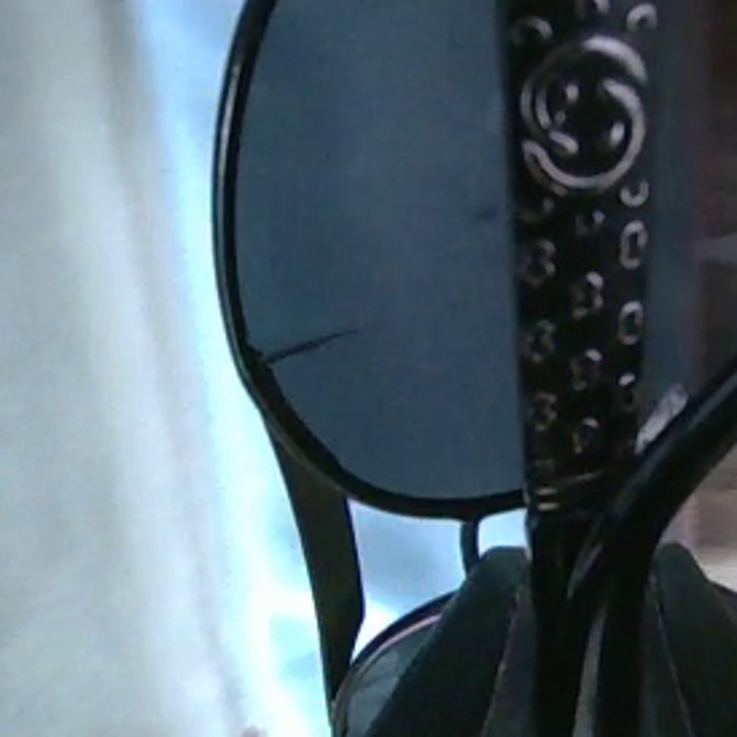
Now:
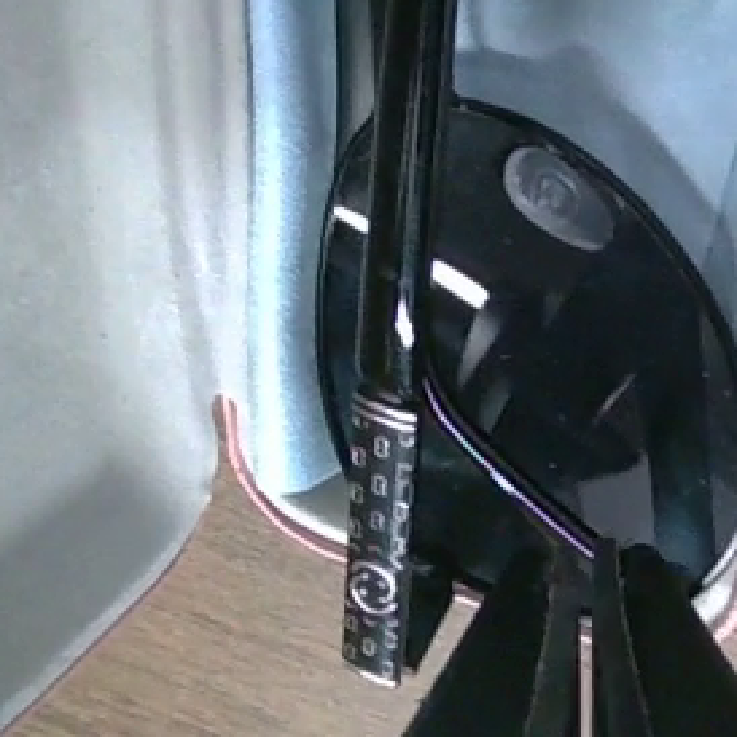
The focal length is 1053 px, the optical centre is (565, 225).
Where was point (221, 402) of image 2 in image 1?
[250, 734]
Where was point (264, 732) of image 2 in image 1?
out of view
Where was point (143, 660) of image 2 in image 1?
out of view
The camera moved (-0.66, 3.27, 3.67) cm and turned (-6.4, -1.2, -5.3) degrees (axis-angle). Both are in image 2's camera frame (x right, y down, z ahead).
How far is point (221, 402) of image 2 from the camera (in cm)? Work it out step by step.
Same point in image 1: (250, 734)
Lens distortion: small
With the camera's turn undone = (250, 734) rotated by (6.4, 1.2, 5.3) degrees = (249, 565)
Shift in y = 565 - 402 = 163 px
Pixels from centre = 565 - 225 = 340 px
Depth = (focal length · move down - pixels from centre · move ahead) / shift = (1053 · 3.27 - 340 · 3.67) / 163 = (3443.31 - 1247.8) / 163 = 2195.51 / 163 = 13.5 cm
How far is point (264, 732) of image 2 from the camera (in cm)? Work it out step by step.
Same point in image 1: out of view, so can't triangulate
Depth by eye ≈ 19.2 cm
